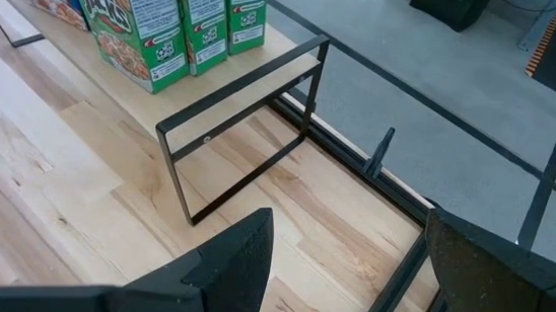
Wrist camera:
- Which way is the green box at (x=244, y=32) from the gripper, left or right?
- Left
- How far is the green box at (x=244, y=32) from me, looking through this camera? A rough figure will do.
- 338mm
